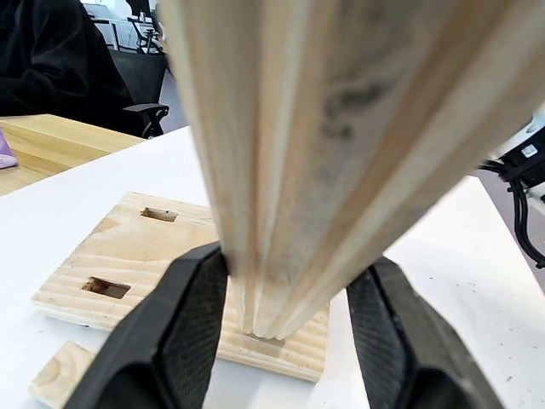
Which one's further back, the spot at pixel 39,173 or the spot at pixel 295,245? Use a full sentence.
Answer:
Comparing the spot at pixel 295,245 and the spot at pixel 39,173, the more distant object is the spot at pixel 39,173.
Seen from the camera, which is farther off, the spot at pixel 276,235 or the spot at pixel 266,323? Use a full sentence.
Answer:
As for the spot at pixel 276,235 and the spot at pixel 266,323, the farther away is the spot at pixel 266,323.
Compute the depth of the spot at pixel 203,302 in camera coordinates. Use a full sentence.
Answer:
In camera coordinates, the spot at pixel 203,302 has a depth of 70 mm.
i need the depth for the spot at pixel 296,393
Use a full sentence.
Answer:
The z-distance from the camera to the spot at pixel 296,393 is 178 mm.
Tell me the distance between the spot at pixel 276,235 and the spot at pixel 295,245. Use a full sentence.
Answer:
The distance from the spot at pixel 276,235 to the spot at pixel 295,245 is 6 mm.
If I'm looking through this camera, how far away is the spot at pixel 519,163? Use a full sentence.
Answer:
The depth of the spot at pixel 519,163 is 211 mm.
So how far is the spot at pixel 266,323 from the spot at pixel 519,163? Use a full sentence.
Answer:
Measured in 3D, the distance from the spot at pixel 266,323 to the spot at pixel 519,163 is 244 mm.
